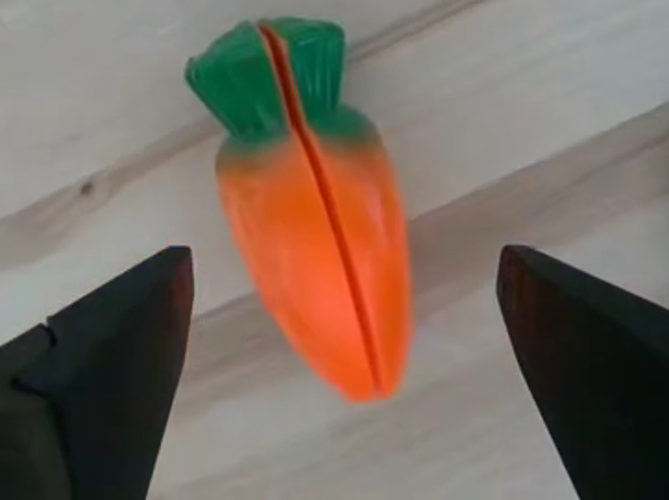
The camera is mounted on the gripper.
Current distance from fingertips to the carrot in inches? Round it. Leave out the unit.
1
